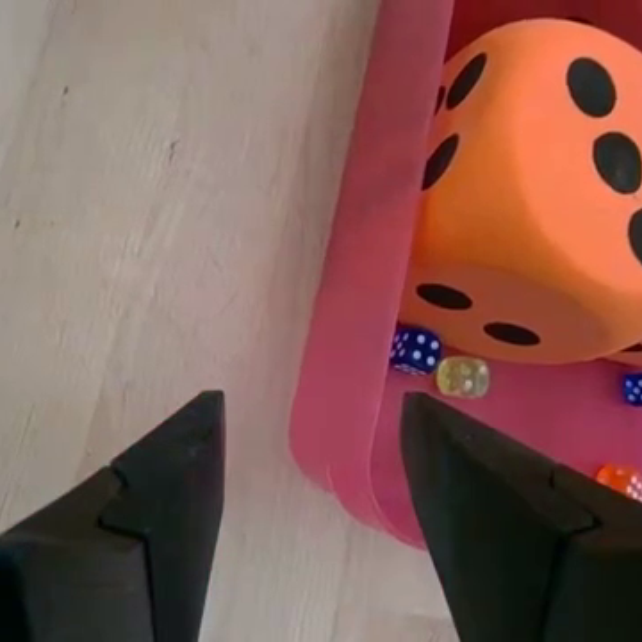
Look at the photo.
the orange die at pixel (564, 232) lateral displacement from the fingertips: 0.062 metres right
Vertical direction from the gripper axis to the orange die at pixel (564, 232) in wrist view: up
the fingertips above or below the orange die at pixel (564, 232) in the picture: below
